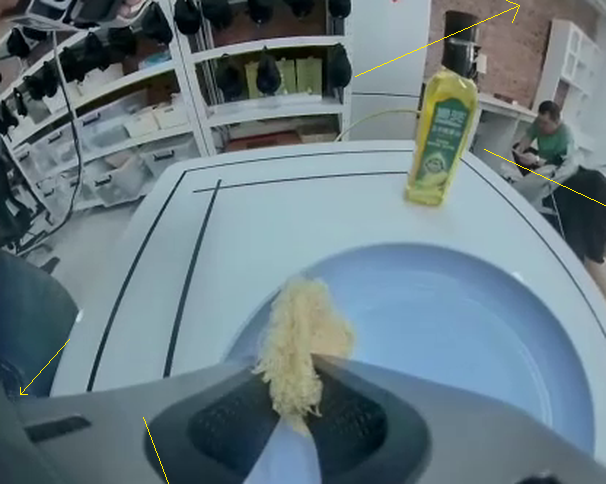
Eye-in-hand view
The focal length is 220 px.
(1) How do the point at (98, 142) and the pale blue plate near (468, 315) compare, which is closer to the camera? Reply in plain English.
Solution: The pale blue plate near (468, 315), it seems.
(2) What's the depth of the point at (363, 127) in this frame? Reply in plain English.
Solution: About 4.8 feet from the camera.
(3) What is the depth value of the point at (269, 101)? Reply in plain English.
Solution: Approximately 4.6 feet.
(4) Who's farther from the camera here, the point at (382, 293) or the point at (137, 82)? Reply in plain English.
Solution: The point at (137, 82) is farther.
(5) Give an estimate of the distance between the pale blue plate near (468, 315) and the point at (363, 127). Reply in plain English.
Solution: Estimated: 5.3 feet.
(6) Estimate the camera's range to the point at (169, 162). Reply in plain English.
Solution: Maybe 4.8 feet.
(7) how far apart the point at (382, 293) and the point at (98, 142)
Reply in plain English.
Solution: About 7.0 feet apart.
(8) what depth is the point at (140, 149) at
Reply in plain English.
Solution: About 4.7 feet from the camera.
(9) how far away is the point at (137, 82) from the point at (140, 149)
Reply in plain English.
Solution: Best guess: 2.0 feet.
